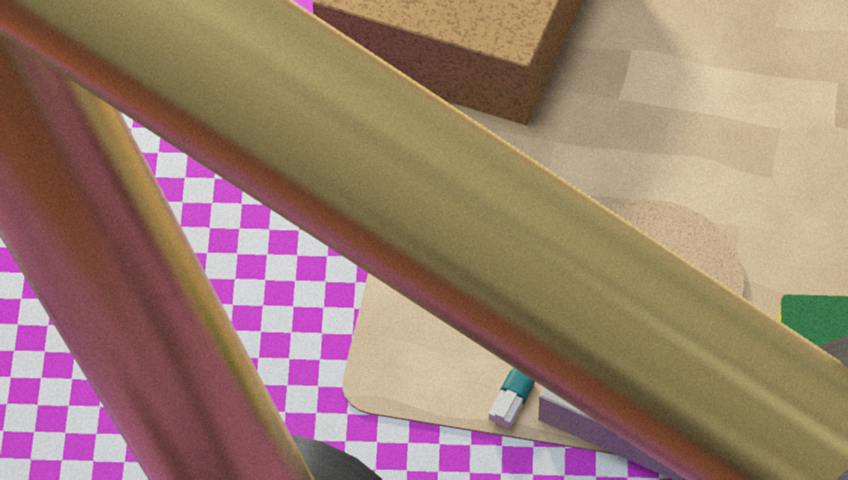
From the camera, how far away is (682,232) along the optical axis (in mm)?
1507

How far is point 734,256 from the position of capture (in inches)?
59.02

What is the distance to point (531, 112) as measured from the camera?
5.082 ft

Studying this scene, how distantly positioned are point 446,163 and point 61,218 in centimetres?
17.7

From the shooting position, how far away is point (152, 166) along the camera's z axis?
1540 millimetres

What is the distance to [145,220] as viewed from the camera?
1.05 meters

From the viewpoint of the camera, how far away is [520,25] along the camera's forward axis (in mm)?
1520

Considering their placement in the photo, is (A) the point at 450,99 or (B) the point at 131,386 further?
(A) the point at 450,99

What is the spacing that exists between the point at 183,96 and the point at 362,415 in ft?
1.87

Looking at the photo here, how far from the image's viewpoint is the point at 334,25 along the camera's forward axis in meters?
1.54

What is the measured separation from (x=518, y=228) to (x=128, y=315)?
215 mm

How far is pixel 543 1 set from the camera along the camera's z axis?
1.53 metres

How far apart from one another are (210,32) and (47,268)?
0.18 metres

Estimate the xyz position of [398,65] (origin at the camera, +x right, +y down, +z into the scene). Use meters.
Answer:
(-0.013, -0.091, 1.547)

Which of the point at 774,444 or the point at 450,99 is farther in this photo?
the point at 450,99

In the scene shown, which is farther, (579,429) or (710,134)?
(710,134)

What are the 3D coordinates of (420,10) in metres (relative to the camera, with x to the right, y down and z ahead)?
(-0.002, -0.118, 1.526)
